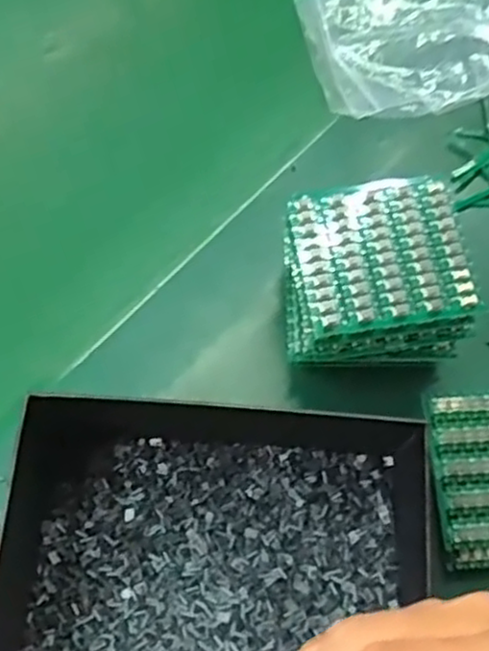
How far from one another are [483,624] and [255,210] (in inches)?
13.41

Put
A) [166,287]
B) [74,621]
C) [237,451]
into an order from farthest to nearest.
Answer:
[166,287], [237,451], [74,621]

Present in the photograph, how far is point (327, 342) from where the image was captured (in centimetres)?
37.8

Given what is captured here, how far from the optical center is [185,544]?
345mm

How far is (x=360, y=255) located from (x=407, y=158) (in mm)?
160

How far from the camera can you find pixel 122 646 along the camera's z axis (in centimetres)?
32.3

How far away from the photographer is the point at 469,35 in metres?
0.491

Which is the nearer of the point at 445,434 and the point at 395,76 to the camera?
the point at 445,434

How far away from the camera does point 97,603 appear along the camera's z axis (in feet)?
1.099

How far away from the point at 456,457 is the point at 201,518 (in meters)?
0.147

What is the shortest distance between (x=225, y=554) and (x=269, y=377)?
0.130m

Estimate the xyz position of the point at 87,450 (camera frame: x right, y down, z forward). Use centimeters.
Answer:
(-8.0, 6.4, 37.1)

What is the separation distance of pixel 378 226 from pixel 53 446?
0.202 meters

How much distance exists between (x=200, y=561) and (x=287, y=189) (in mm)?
267

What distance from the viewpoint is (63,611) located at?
0.336 metres

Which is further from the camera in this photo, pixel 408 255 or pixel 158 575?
pixel 408 255

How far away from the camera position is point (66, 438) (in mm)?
373

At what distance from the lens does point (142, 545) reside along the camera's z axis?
0.346 metres

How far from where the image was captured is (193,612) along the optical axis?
327 millimetres

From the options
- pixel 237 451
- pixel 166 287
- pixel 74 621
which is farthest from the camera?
pixel 166 287

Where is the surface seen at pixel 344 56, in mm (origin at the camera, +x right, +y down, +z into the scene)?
(66, -174, 495)

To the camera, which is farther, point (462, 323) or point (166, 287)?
point (166, 287)

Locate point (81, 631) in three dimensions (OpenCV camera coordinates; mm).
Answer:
(-76, 142, 330)
